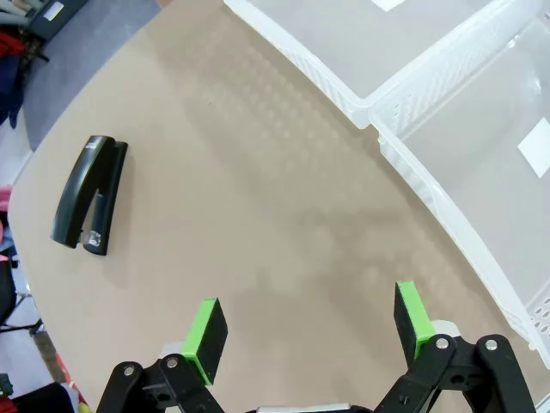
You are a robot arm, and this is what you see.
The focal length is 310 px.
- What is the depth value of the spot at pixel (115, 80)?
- I'd say 31.8 centimeters.
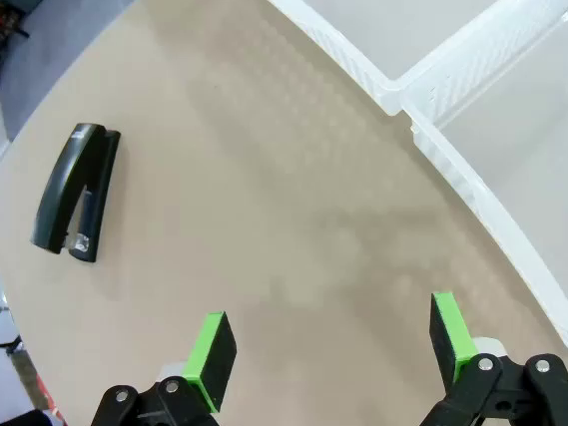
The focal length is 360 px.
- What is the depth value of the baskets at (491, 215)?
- I'd say 15.6 centimeters.
